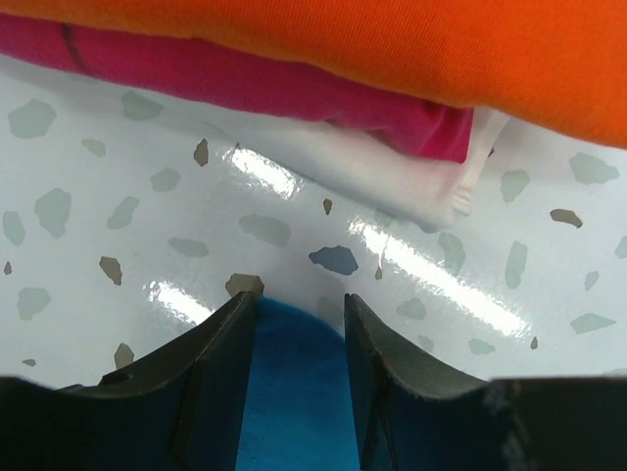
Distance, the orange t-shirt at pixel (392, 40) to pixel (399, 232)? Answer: 0.090 m
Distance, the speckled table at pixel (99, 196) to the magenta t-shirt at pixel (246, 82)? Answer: 0.091 m
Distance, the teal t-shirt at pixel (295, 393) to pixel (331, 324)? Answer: 0.033 m
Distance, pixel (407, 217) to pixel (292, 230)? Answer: 0.048 m
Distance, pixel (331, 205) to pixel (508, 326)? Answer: 0.089 m
